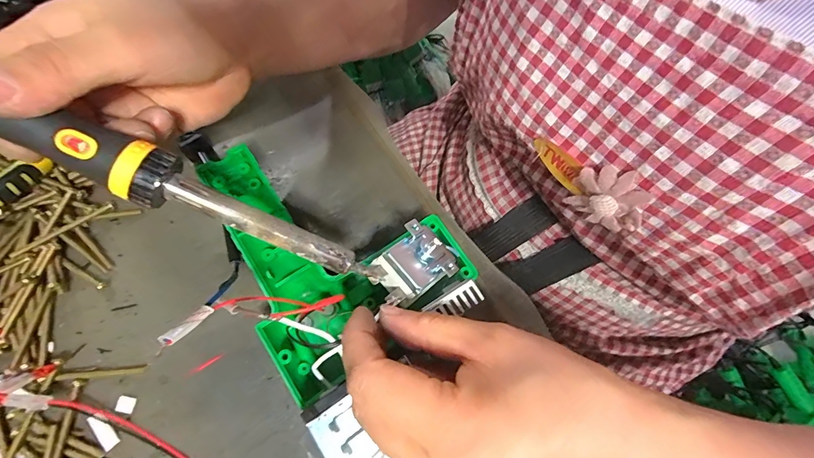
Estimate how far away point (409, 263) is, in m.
0.192
